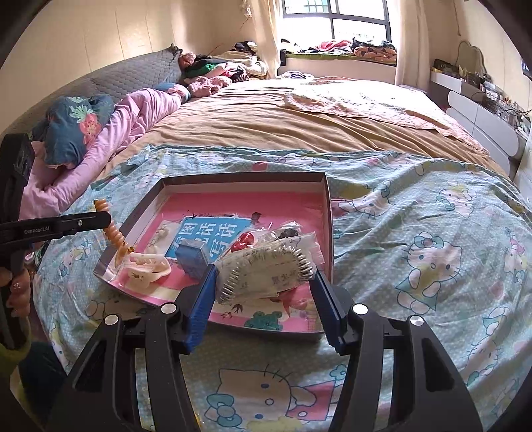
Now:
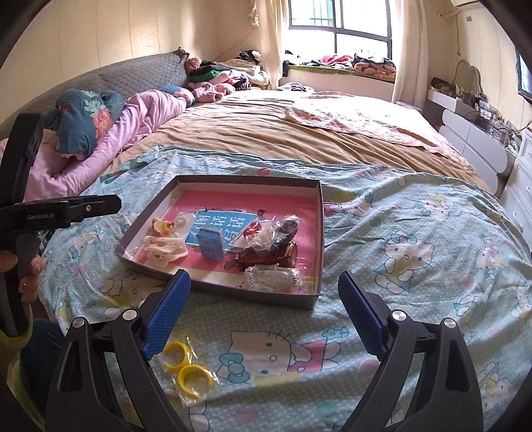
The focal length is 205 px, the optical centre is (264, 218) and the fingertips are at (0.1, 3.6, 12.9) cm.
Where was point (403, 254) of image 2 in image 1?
[429, 263]
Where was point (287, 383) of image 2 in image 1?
[285, 431]
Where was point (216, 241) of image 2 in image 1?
[197, 259]
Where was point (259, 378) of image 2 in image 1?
[253, 424]
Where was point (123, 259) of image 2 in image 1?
[102, 280]
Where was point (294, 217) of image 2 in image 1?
[293, 225]
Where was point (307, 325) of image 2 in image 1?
[312, 363]
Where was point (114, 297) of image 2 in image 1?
[98, 322]
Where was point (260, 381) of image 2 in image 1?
[253, 427]
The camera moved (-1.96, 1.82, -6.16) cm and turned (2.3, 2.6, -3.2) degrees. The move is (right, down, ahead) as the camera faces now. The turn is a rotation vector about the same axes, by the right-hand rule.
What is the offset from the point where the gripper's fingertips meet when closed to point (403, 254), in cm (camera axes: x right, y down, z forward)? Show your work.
Same point in image 1: (429, 263)
Lens distortion: too large to triangulate
Depth ≈ 25.1 cm
Right of the camera ≈ 20.8 cm
Down from the camera ≈ 5.4 cm
From the fingertips = (right, down, depth) − fingertips = (20.8, 5.4, 25.1) − (0.1, 3.6, 12.9) = (20.7, 1.8, 12.2) cm
Would the fingertips close on that exact spot? no
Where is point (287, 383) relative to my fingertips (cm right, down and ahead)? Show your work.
Same point in image 1: (285, 431)
Lens distortion: too large to triangulate
Depth ≈ 14.7 cm
Right of the camera ≈ 2.2 cm
Down from the camera ≈ 15.8 cm
From the fingertips = (right, down, depth) − fingertips = (2.2, 15.8, 14.7) − (0.1, 3.6, 12.9) = (2.1, 12.2, 1.8) cm
Would the fingertips close on that exact spot? no
